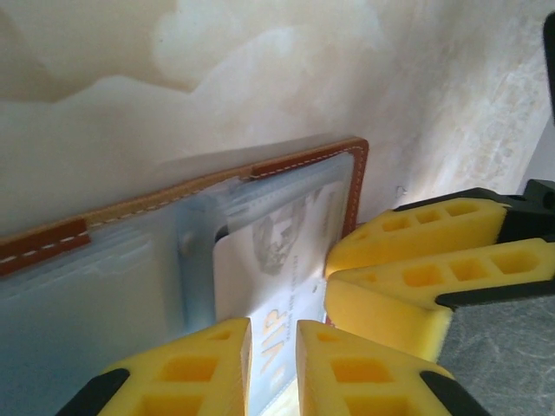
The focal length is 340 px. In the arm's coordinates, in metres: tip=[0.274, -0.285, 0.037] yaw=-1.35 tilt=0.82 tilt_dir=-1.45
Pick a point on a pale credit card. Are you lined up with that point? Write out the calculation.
Pale credit card: pixel (277, 251)
Where the gripper would land if it went straight down: (251, 317)
Offset right in the picture ~ 0.011 m
Offset up in the picture ~ 0.018 m
Picture right, in the arm's axes = (cos(yaw), sin(yaw)) = (cos(-1.35), sin(-1.35)) = (0.219, -0.976)
Picture up, in the arm's axes = (-sin(yaw), cos(yaw)) = (0.976, 0.219)
Move = offset right * picture right + offset up * picture up = 0.011 * (0.219, -0.976) + 0.018 * (0.976, 0.219) = (0.020, -0.007) m
Target = tip + move = (0.274, -0.285) + (0.020, -0.007) = (0.294, -0.292) m
Distance to move = sqrt(0.020**2 + (-0.007)**2) = 0.021 m
Lined up (within 0.02 m)? 0.021 >= 0.02, so no
